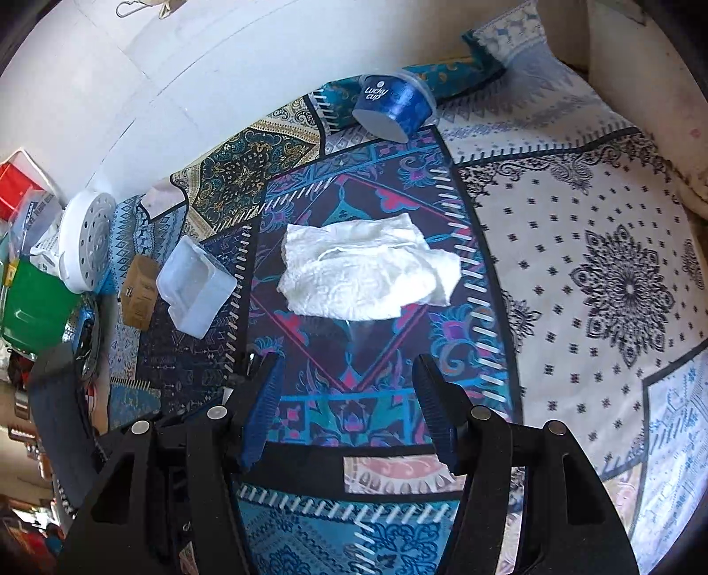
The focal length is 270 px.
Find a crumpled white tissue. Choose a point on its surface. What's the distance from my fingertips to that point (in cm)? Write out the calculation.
Where the fingertips would meet: pixel (348, 367), depth ≈ 12.9 cm
Crumpled white tissue: pixel (363, 270), depth ≈ 13.3 cm
Forward = object depth - fingertip depth = 13.3 - 12.9 = 0.4 cm
Right of the fingertips ≈ 0.7 cm
Down from the fingertips ≈ -4.7 cm
Distance = sqrt(forward^2 + right^2 + down^2) = sqrt(0.4^2 + 0.7^2 + (-4.7)^2) = 4.8 cm
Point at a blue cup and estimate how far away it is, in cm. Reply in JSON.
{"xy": [393, 103], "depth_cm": 18.8}
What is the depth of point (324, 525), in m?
0.135
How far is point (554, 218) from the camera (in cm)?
15.1
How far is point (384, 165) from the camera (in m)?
0.231
